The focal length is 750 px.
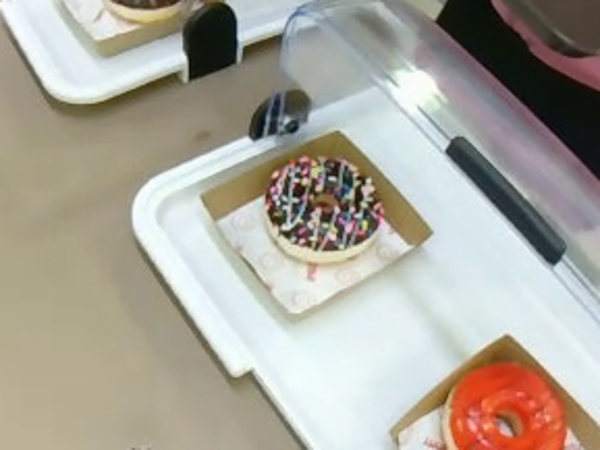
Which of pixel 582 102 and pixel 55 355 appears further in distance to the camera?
pixel 582 102

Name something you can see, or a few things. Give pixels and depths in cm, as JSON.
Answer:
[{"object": "red donut", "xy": [505, 422], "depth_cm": 52.2}]

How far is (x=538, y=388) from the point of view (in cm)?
51.4

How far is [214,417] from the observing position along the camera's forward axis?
1.709 ft

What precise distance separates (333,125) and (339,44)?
0.180 metres

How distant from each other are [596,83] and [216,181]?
45.0 centimetres

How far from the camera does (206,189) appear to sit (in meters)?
0.611

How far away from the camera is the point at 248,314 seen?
55.9 cm

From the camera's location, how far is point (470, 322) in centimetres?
58.1

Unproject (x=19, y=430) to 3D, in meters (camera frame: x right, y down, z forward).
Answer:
(-0.201, 0.143, 0.498)

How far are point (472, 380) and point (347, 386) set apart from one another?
0.091 m

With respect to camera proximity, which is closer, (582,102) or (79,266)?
(79,266)

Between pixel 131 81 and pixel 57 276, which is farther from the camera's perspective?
pixel 131 81

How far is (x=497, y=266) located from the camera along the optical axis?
0.618 m

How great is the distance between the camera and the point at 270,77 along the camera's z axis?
2.366 feet

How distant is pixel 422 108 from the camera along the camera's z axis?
45.8cm

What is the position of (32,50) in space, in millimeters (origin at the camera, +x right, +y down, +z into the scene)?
(-254, -166, 672)

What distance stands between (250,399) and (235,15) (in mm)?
354
